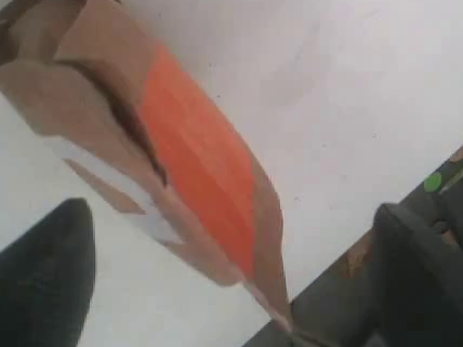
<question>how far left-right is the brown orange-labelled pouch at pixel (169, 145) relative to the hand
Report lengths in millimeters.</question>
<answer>16mm left</answer>
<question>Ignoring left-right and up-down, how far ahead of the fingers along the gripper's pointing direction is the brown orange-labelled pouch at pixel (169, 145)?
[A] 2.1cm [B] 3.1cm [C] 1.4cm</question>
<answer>[B] 3.1cm</answer>
